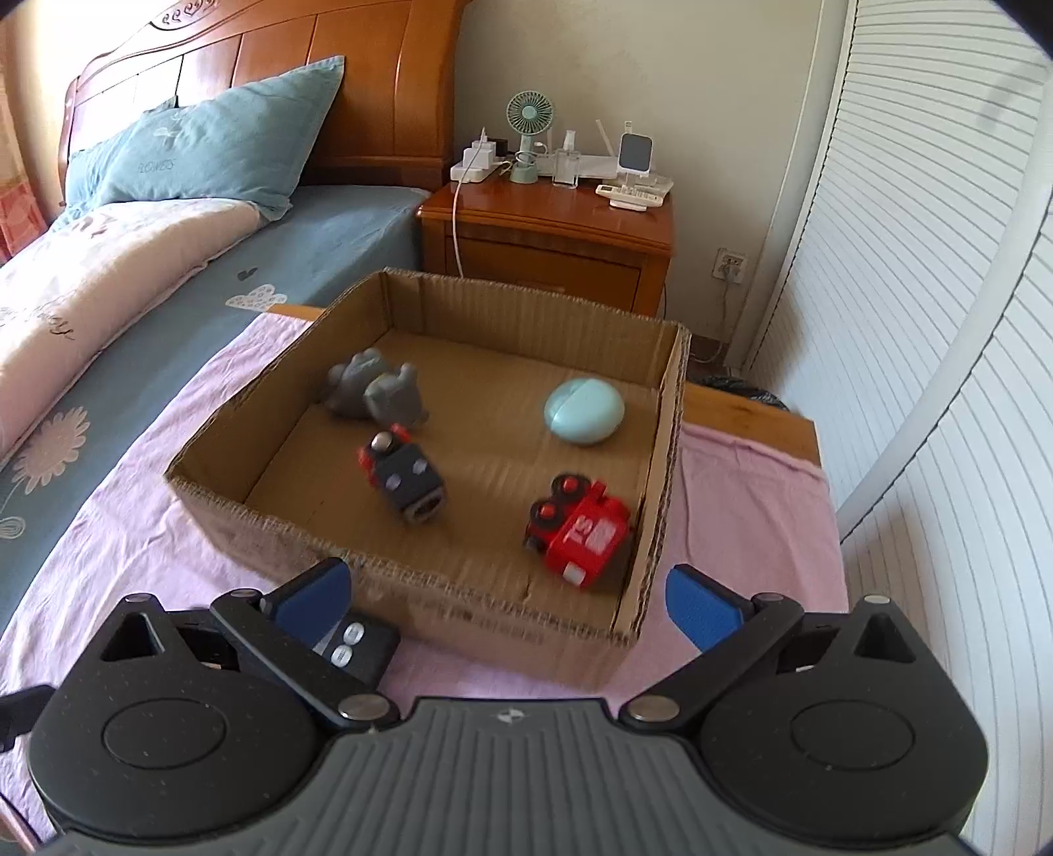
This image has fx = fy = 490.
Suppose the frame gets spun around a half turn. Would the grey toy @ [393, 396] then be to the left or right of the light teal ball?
right
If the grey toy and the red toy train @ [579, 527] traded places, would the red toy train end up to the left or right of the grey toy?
left
